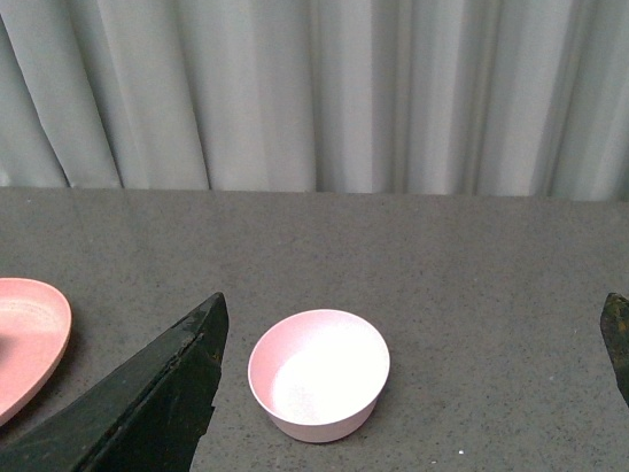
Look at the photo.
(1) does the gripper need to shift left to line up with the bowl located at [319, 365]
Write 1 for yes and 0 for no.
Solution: 1
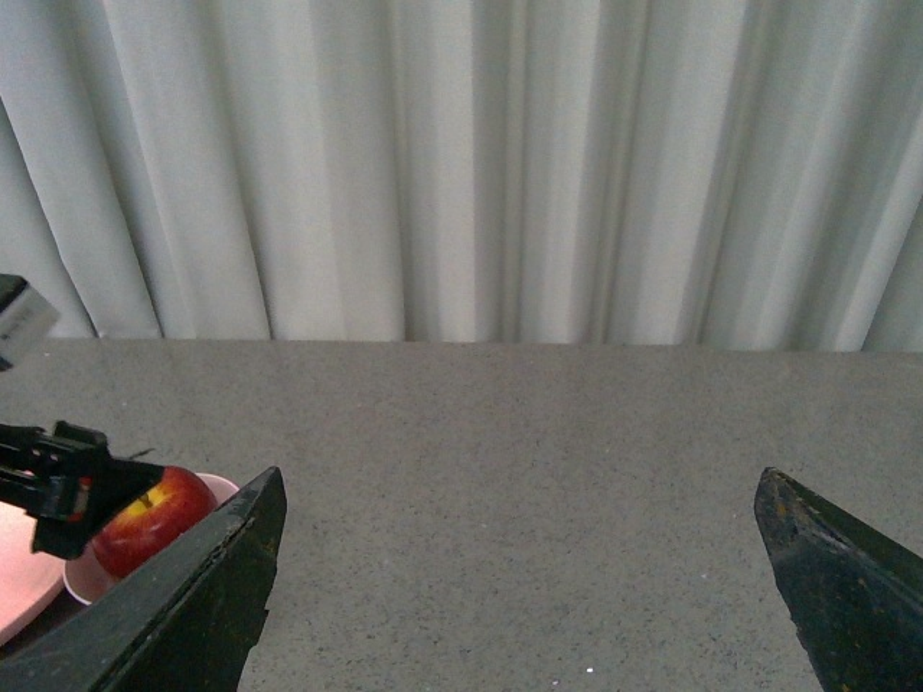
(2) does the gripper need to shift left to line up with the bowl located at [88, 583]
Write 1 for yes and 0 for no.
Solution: 1
